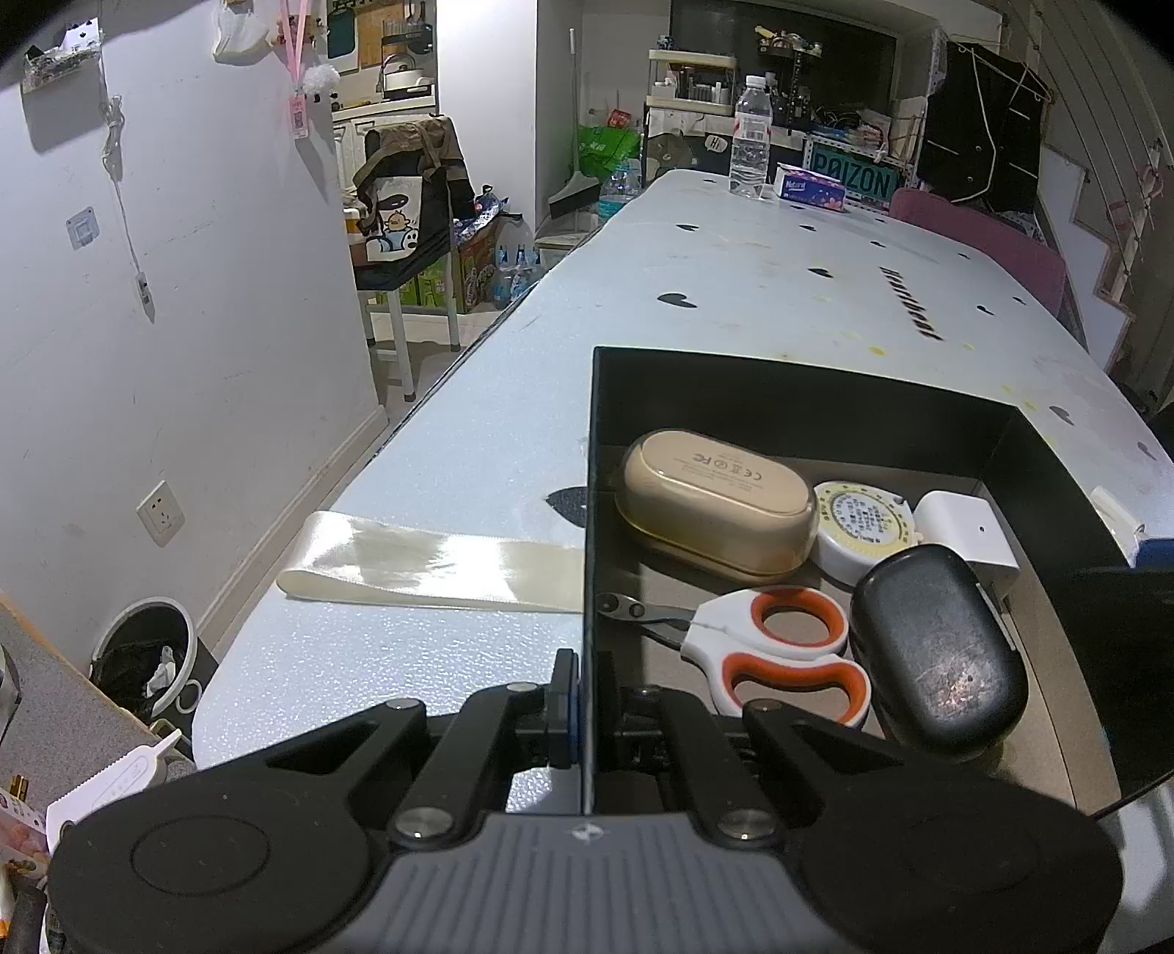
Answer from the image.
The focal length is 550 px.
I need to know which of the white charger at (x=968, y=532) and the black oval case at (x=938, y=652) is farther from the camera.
the white charger
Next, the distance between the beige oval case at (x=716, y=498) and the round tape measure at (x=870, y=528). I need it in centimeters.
approx. 7.4cm
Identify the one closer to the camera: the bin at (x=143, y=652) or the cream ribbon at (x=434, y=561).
the cream ribbon
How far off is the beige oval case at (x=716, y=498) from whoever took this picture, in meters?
approx. 0.176m
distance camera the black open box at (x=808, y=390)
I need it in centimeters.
approx. 19.2cm
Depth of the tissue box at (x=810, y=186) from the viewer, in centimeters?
approx. 74.8cm
